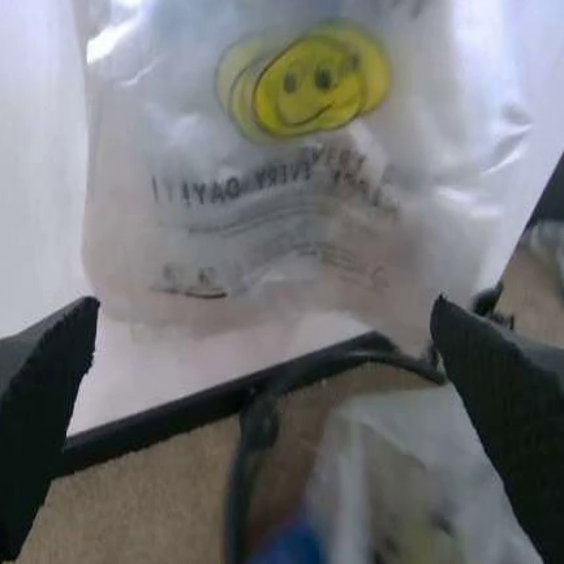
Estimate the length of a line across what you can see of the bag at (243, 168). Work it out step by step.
Actual size ≈ 30.7 cm
Opposite edges: (89, 168), (512, 168)
Size in the image = 512 − 89 = 423 px
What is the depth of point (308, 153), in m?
0.366
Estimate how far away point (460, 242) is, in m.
0.332
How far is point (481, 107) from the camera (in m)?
0.296
